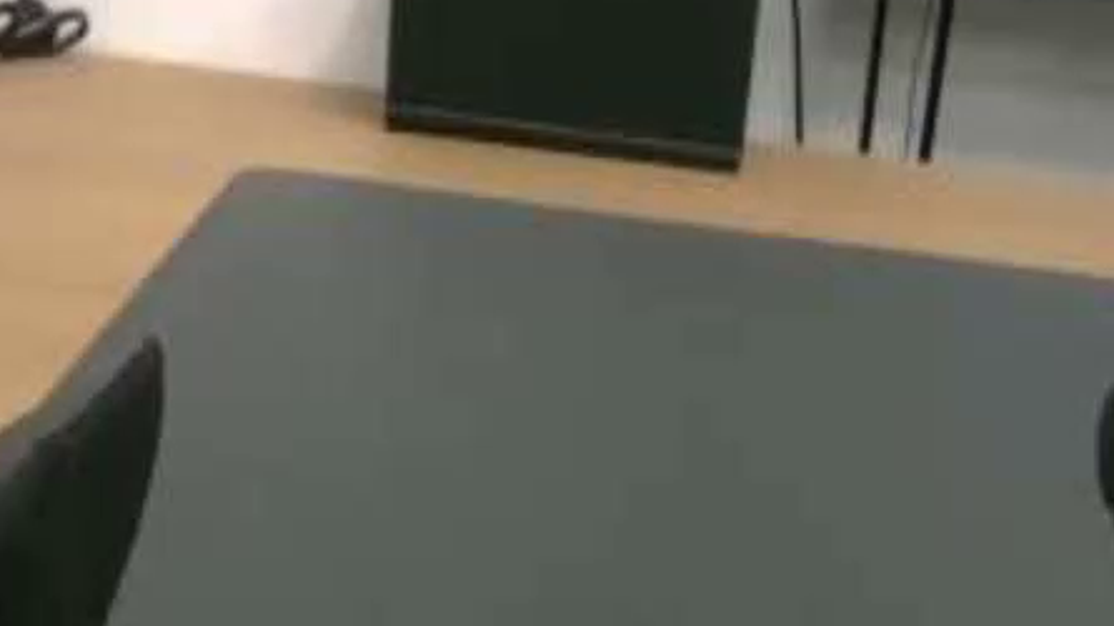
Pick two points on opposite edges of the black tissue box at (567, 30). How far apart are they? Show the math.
Actual span: about 20.0 cm
Opposite edges: (394, 9), (752, 53)
Apparent span = sqrt((752 - 394)^2 + (53 - 9)^2) = 361 px
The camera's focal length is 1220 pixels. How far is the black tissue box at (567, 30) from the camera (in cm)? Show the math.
Depth = focal length * actual span / apparent span = 1220 * 20.0 / 361 = 67.6 cm
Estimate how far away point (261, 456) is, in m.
0.322
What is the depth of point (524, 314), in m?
0.442
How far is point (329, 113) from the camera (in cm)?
71.2
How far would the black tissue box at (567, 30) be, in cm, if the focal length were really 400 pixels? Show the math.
Depth = focal length * actual span / apparent span = 400 * 20.0 / 361 = 22.2 cm
